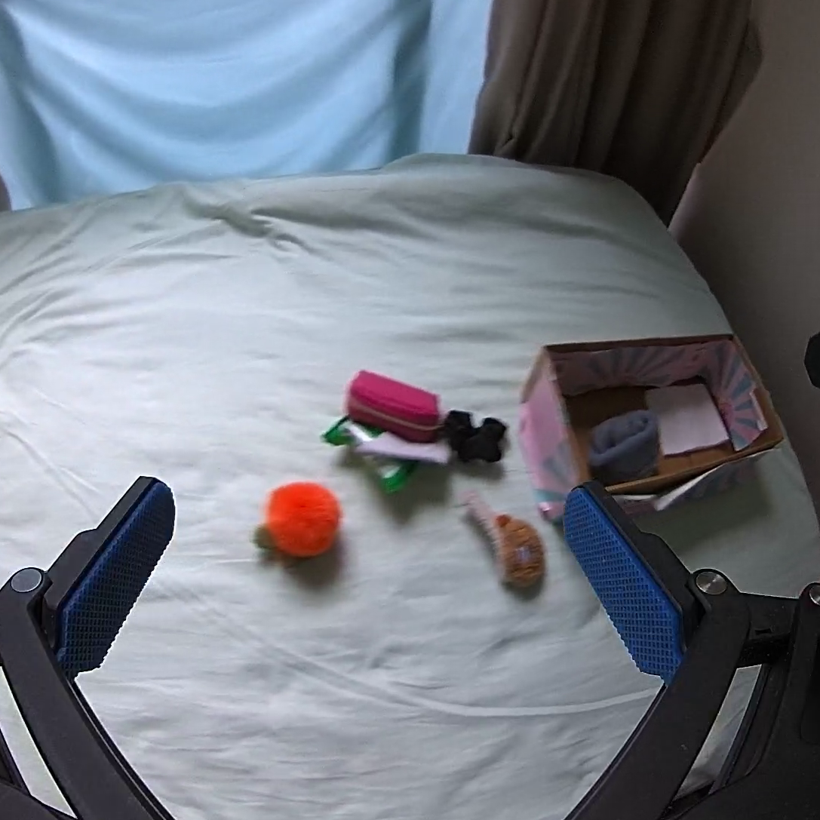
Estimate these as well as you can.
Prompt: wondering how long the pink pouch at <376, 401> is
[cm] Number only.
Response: 10.2

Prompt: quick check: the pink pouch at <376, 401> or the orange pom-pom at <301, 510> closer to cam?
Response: orange pom-pom

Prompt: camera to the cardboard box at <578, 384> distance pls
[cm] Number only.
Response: 52.1

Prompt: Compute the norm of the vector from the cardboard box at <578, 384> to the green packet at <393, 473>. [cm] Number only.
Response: 25.1

